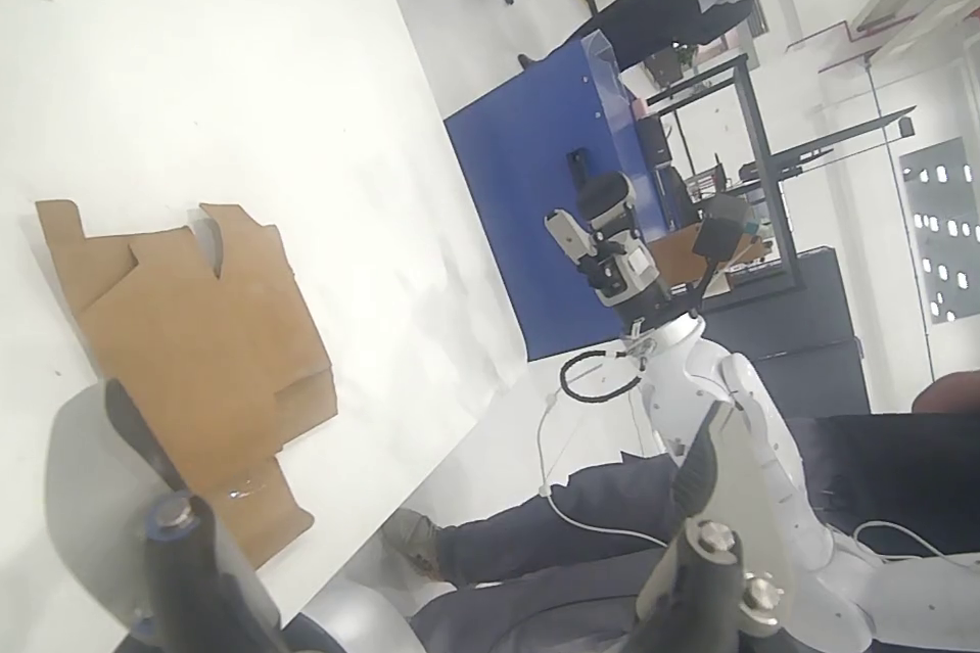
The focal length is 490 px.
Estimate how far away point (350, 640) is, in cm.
70.1
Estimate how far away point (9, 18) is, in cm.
25.2
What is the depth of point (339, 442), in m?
0.391
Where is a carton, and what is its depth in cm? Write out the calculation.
Position in the image: (197, 344)
Endpoints: (157, 232), (285, 547)
Size in pixels = √((285 − 157)² + (547 − 232)²) = 340 px
Actual size ≈ 20.9 cm
Depth = focal length × actual size / size in pixels = 490 × 20.9 / 340 = 30.1 cm
